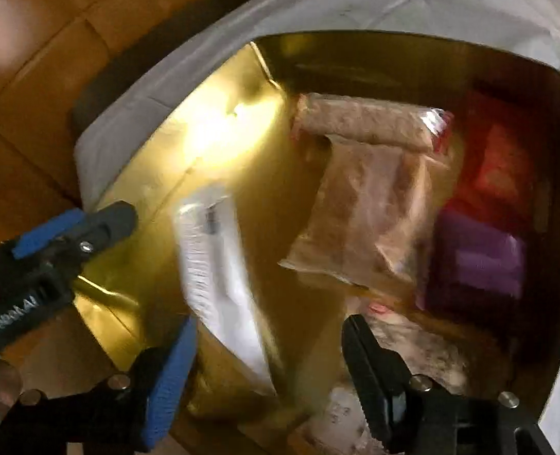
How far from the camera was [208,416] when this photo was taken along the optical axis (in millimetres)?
142

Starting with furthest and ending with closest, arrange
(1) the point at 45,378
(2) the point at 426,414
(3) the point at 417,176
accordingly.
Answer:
1. (1) the point at 45,378
2. (3) the point at 417,176
3. (2) the point at 426,414

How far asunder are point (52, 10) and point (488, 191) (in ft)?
3.105

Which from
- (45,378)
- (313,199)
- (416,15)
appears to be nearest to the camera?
(313,199)

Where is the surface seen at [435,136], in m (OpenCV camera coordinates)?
(0.089, -0.052, 0.161)

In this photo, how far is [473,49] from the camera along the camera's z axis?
15.9cm

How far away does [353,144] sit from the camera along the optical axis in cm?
17.4

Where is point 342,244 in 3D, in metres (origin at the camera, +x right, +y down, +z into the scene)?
(0.030, 0.008, 0.149)

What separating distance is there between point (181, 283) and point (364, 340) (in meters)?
0.146

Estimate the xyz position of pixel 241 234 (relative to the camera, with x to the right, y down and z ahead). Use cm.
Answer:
(-2.5, 0.5, 20.5)

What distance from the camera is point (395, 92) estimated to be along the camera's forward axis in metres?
0.224

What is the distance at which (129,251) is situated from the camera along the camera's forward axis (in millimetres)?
233

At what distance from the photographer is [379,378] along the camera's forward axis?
0.076 metres

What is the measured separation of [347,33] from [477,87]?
10.9 centimetres

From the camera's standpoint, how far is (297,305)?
6.59 inches

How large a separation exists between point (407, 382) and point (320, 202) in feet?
0.361

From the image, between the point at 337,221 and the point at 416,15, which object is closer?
the point at 337,221

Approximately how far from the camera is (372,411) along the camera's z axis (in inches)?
2.91

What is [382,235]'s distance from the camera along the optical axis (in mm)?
139

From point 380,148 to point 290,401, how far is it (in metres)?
0.140

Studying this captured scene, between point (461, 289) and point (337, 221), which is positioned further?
point (337, 221)

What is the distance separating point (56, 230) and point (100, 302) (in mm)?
73
